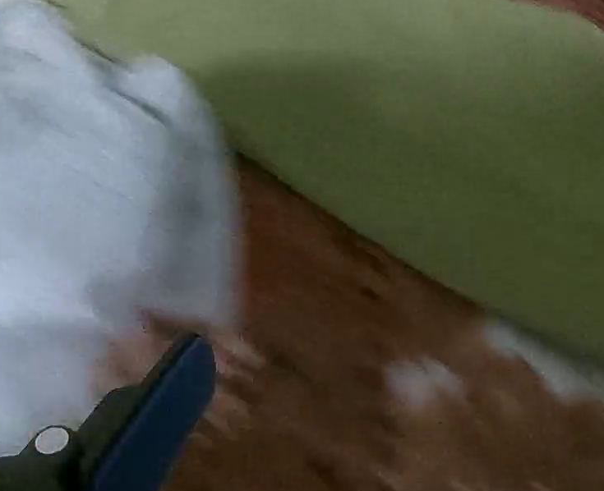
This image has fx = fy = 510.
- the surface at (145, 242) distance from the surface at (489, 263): 6.7 inches.
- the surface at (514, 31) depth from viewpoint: 12.0 inches.
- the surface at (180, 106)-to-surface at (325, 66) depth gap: 2.4 inches.
